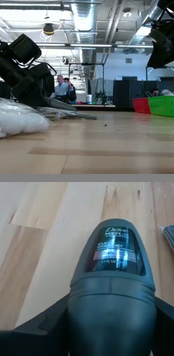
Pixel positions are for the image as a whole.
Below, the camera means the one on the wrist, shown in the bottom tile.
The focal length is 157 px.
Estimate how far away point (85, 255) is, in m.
0.089
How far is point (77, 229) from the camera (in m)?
0.141
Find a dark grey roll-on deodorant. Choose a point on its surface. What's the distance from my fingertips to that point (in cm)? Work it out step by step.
Where the fingertips would meet: at (110, 297), depth ~ 11.0 cm
Dark grey roll-on deodorant: at (112, 278), depth ~ 7.2 cm
Ahead = object depth - fingertip depth = 7.2 - 11.0 = -3.8 cm
Right of the fingertips ~ -0.2 cm
Down from the fingertips ~ -1.5 cm
Total distance = sqrt(ahead**2 + right**2 + down**2) = sqrt((-3.8)**2 + (-0.2)**2 + (-1.5)**2) = 4.1 cm
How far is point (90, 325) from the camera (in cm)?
6.6
